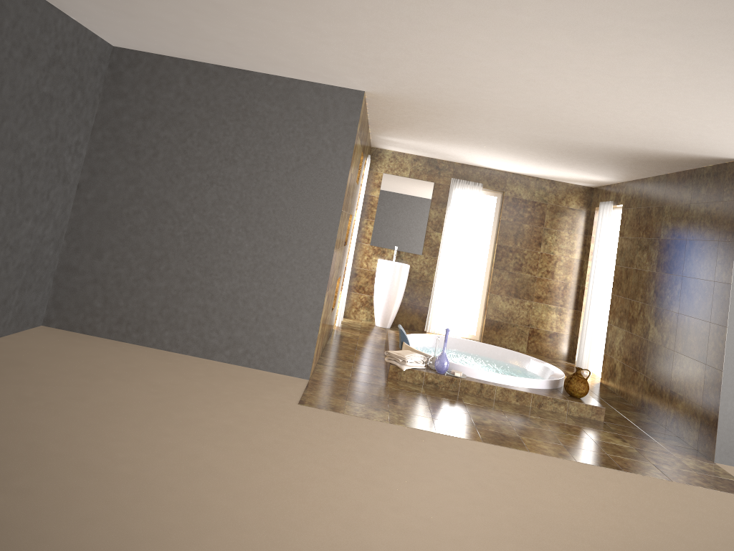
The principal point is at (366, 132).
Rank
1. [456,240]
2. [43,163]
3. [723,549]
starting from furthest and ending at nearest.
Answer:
1. [456,240]
2. [43,163]
3. [723,549]

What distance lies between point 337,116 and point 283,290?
1.57m

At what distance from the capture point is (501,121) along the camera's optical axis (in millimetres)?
5714

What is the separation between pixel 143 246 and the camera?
536 centimetres

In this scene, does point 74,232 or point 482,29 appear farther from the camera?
point 74,232

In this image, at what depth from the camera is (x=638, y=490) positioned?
4012 mm

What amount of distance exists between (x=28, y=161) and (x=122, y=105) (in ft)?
3.52

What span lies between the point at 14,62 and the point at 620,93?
4.12m

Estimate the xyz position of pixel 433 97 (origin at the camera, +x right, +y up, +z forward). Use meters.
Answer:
(0.56, 0.30, 5.25)

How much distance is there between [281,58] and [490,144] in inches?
122

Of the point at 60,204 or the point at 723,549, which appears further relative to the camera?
the point at 60,204

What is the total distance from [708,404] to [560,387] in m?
1.38

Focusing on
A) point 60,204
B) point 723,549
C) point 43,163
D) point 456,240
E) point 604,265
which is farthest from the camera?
point 456,240

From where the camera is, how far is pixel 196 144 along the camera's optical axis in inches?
216

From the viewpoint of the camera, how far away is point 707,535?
3.49 m

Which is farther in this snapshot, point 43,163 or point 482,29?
point 43,163

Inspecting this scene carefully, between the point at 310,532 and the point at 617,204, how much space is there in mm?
6489

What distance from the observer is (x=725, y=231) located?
5451 millimetres

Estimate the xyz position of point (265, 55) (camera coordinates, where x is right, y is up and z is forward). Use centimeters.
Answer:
(-80, 61, 491)

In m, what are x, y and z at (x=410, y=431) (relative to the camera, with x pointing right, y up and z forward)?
(0.30, -2.08, 4.32)

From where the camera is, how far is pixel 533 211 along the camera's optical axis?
9106mm

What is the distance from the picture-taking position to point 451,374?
5736 millimetres

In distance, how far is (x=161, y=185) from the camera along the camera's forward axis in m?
5.44
